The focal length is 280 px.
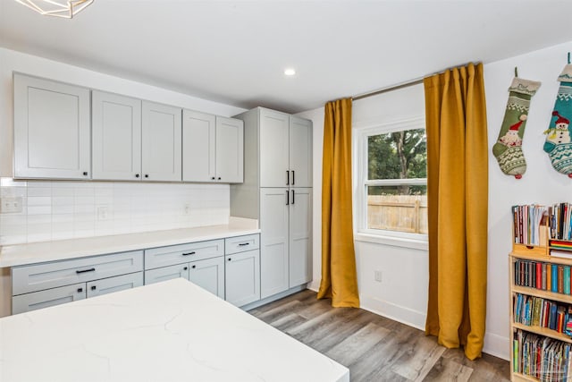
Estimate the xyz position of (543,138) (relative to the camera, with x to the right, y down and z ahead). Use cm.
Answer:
(192, -39, 208)

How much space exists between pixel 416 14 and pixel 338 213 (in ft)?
6.75

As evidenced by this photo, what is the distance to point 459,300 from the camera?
7.55 ft

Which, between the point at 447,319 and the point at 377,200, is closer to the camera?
the point at 447,319

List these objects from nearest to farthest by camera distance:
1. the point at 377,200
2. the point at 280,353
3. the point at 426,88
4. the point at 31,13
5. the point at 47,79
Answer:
the point at 280,353
the point at 31,13
the point at 47,79
the point at 426,88
the point at 377,200

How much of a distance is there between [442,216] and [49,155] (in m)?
3.17

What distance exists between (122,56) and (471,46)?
8.79ft

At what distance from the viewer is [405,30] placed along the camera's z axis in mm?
1870

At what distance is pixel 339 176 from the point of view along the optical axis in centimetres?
328

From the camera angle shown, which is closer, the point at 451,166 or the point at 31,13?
the point at 31,13

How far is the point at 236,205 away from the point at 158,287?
214cm

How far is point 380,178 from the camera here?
320cm

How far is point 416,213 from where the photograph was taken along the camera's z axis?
2896 millimetres

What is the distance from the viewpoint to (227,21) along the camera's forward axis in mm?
1784

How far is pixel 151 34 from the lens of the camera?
1.92 metres

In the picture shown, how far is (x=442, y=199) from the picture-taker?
2395 millimetres

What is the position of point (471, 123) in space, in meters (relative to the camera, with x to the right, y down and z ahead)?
(1.51, -0.54, 2.27)

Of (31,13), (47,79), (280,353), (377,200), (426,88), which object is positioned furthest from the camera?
(377,200)

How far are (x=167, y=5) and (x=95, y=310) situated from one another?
5.36ft

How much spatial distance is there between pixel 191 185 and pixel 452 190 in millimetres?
2625

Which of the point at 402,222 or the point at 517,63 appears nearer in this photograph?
the point at 517,63

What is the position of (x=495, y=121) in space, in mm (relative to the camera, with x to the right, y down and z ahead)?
(1711, -569, 2285)

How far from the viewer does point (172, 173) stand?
2.75 meters
